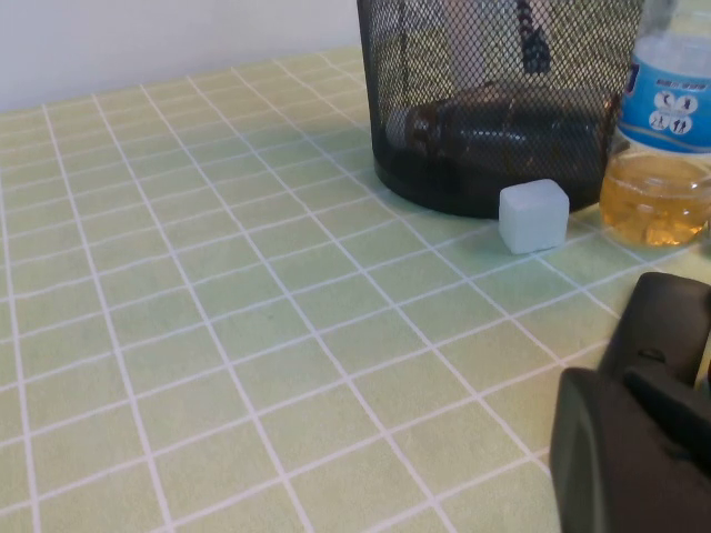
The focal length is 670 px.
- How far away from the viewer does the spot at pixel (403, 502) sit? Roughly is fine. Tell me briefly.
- Depth: 27 cm.
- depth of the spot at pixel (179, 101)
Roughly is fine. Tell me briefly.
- I'd estimate 63 cm.
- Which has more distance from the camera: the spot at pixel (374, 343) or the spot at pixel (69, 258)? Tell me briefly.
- The spot at pixel (69, 258) sits farther back.
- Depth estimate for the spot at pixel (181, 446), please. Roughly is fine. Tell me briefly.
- That's 30 cm.
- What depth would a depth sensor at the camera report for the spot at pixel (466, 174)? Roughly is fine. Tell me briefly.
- About 42 cm.
